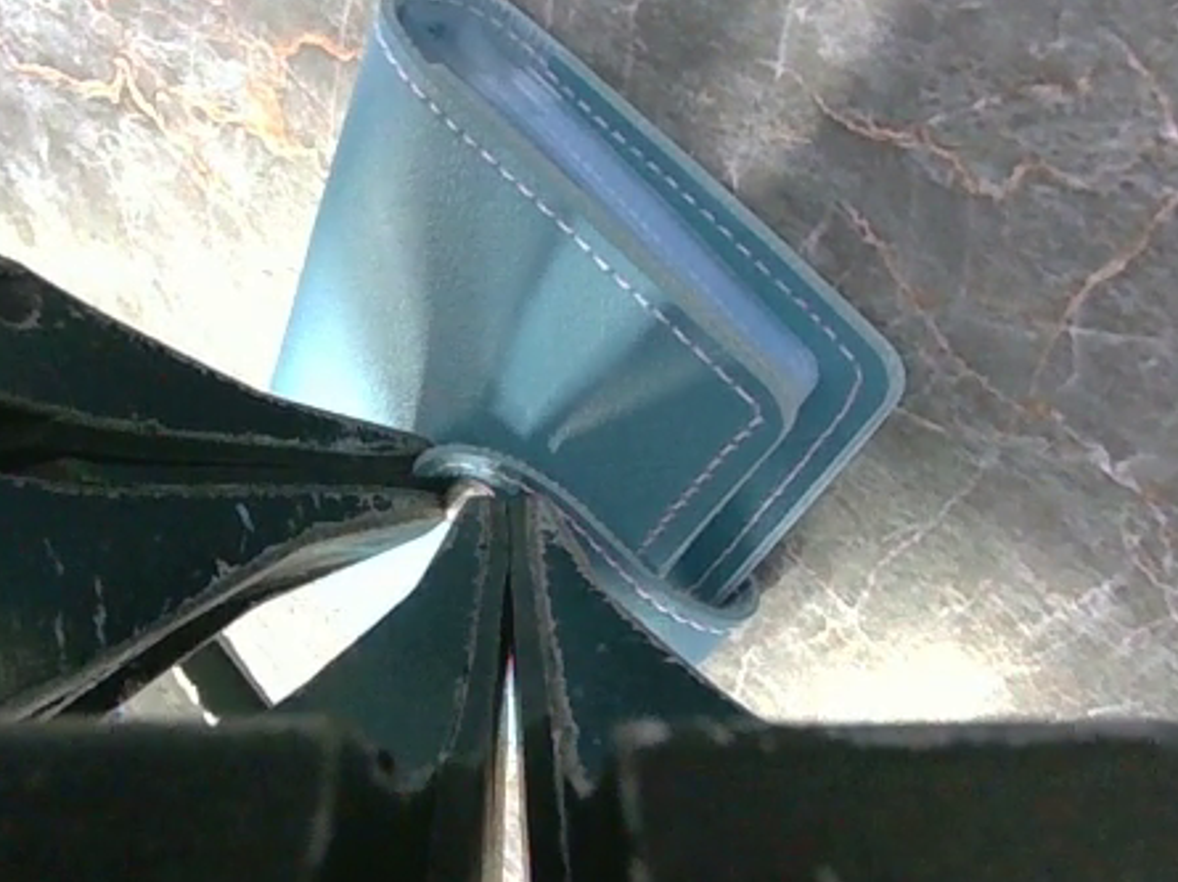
Input: How long is the card holder, measured along its longest visible side? Measure in m. A rough figure will do.
Output: Approx. 0.07 m.
Input: The card holder: how wide? Measure in m. A rough figure will do.
Output: Approx. 0.05 m.
